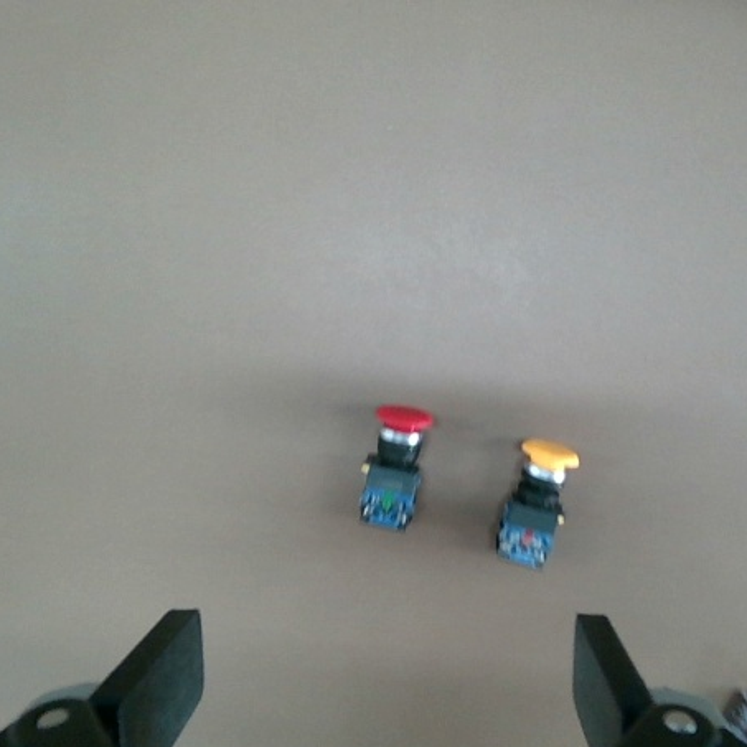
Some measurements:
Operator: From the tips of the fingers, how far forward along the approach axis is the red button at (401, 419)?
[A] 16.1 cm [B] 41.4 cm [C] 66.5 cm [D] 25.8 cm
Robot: [D]
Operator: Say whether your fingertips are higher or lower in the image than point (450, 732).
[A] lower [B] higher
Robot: [B]
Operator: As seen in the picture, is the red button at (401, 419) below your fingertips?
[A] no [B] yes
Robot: [A]
